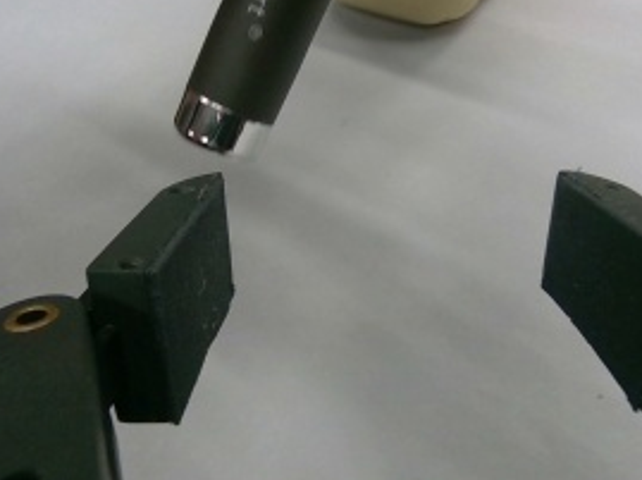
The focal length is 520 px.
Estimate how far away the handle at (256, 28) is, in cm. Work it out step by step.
Actual size ≈ 1.8 cm
Endpoints: (217, 11), (304, 51)
Size in pixels = √((304 − 217)² + (51 − 11)²) = 96 px
Depth = focal length × actual size ÷ size in pixels = 520 × 1.8 ÷ 96 = 9.8 cm
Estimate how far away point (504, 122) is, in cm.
20.6
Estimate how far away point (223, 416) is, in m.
0.15
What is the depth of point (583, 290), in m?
0.09
